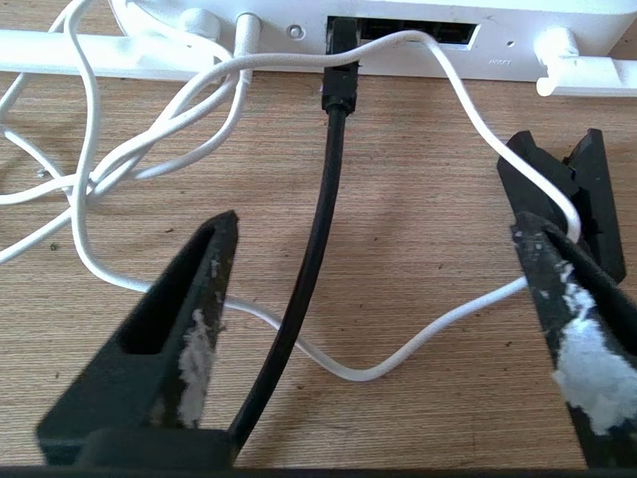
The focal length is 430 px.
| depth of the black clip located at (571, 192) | 15 cm |
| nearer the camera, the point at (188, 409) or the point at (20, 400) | the point at (188, 409) |
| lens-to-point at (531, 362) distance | 14 cm |
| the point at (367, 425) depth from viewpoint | 14 cm |
